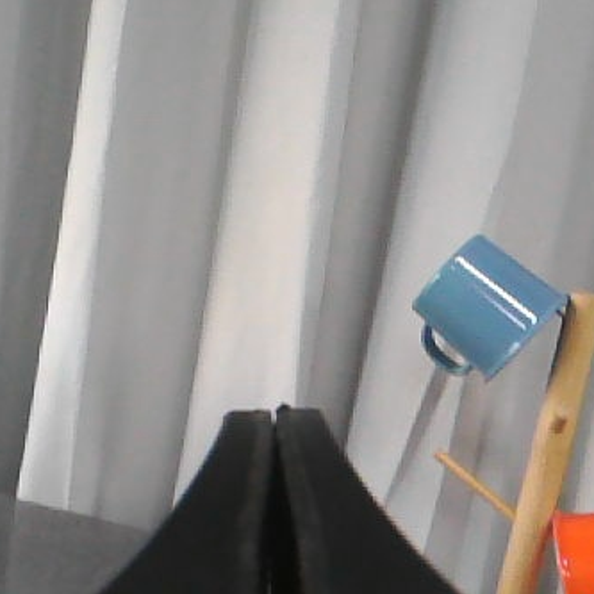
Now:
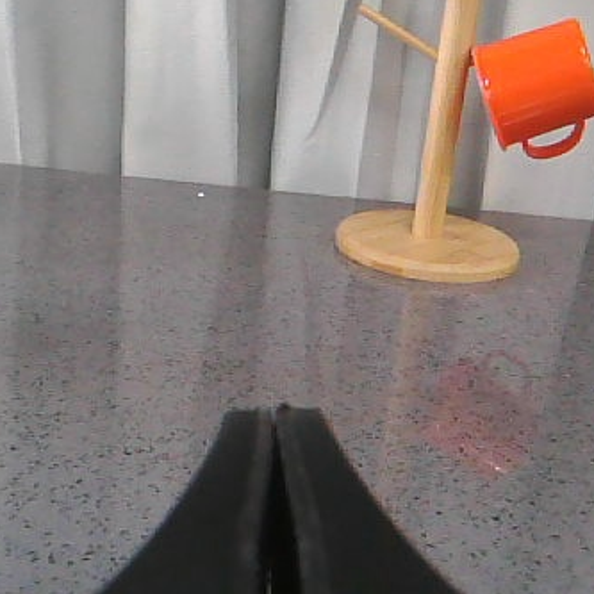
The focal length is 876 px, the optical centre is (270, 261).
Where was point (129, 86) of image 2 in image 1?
[188, 447]
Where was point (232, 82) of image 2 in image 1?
hidden
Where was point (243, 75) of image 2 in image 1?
hidden
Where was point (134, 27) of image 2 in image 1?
[201, 393]
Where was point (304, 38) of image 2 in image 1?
[372, 430]
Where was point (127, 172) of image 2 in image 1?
hidden
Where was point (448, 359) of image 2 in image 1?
out of view
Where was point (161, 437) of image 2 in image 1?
out of view
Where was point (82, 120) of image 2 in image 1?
[136, 470]
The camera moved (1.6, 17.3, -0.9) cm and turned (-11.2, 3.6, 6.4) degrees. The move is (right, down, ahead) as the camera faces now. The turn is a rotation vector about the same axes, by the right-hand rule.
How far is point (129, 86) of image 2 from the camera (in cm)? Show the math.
In image 1: (188, 447)
Lens distortion: small
Corrected for the turn = (188, 447) rotated by (11.2, -3.6, -6.4) degrees = (146, 285)
Parallax in y = 285 - 86 = 199 px
Pixels from centre = 285 - 261 = 24 px
Depth = (focal length * move down - pixels from centre * move ahead) / parallax = (876 * 17.3 - 24 * (-0.9)) / 199 = (15154.8 - (-21.6)) / 199 = 15176.4 / 199 = 76.3 cm
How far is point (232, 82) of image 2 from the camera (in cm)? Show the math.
In image 1: hidden, so can't triangulate
Depth by eye ~ 75.0 cm
